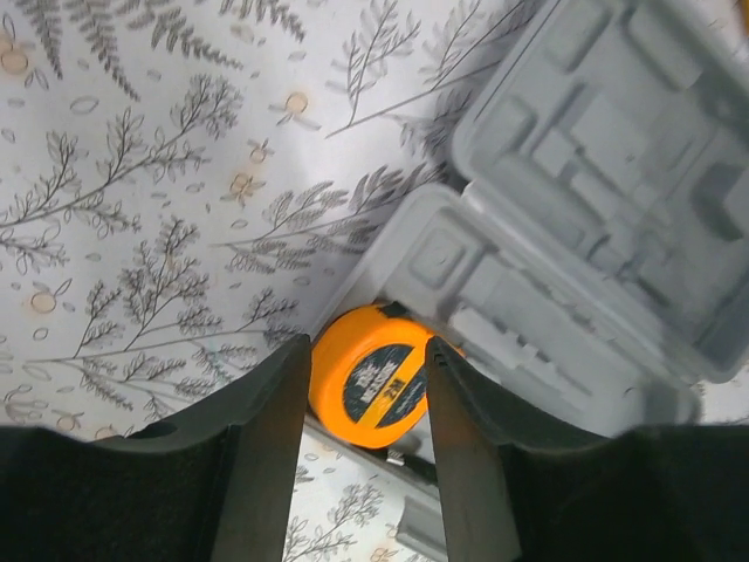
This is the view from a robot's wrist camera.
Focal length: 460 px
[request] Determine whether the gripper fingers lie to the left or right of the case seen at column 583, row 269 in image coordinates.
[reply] left
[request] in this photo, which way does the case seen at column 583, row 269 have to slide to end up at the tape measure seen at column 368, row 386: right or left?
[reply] left
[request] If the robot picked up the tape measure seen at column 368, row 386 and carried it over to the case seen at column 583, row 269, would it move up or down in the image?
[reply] up
